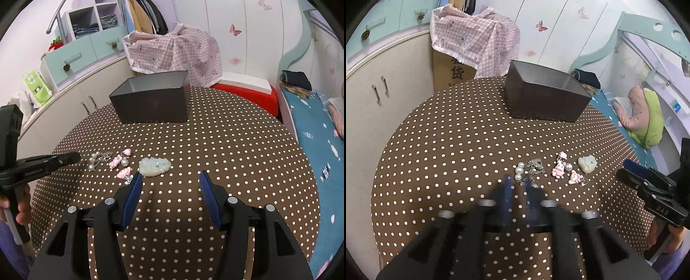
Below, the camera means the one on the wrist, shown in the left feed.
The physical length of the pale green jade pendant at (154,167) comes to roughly 4.3 centimeters.
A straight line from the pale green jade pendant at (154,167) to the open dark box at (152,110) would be 10.6 centimeters long.
